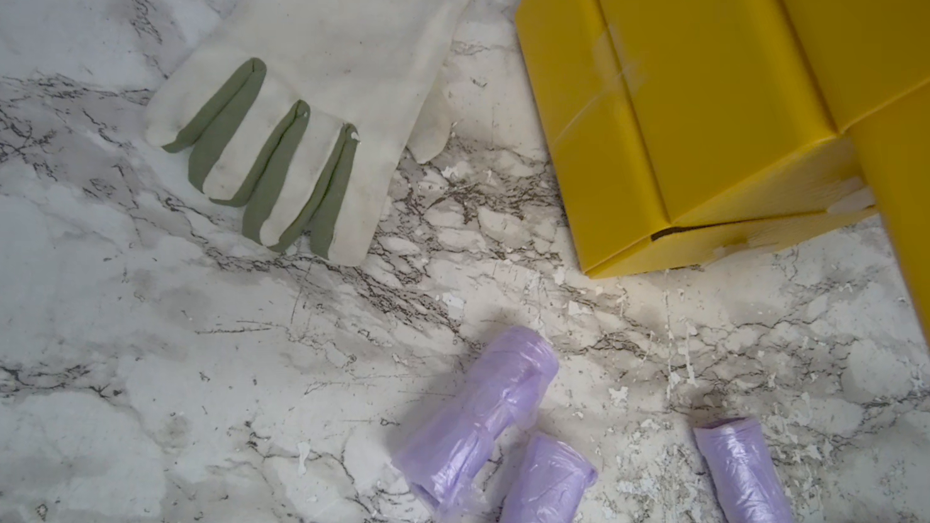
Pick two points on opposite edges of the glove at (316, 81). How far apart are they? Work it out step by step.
Actual size ≈ 13.7 cm
Endpoints: (208, 37), (415, 121)
Size in pixels = √((415 − 208)² + (121 − 37)²) = 223 px
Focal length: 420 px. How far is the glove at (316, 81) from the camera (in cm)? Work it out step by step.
Distance = focal length × actual size ÷ size in pixels = 420 × 13.7 ÷ 223 = 25.8 cm
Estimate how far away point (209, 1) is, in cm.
27.5
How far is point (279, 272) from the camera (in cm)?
24.4
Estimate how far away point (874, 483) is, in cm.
30.7
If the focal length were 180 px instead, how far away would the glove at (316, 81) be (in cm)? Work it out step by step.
Distance = focal length × actual size ÷ size in pixels = 180 × 13.7 ÷ 223 = 11.1 cm
